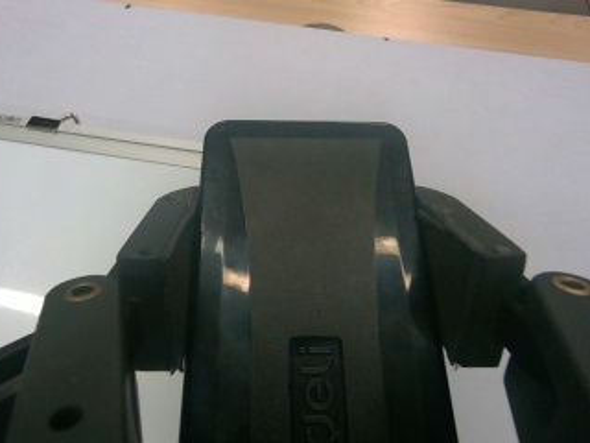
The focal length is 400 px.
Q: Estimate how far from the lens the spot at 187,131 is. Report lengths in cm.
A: 23.6 cm
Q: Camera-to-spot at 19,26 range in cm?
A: 28.4 cm
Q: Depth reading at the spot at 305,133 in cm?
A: 9.4 cm
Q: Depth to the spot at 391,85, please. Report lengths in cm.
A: 27.1 cm
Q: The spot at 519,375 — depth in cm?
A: 6.7 cm
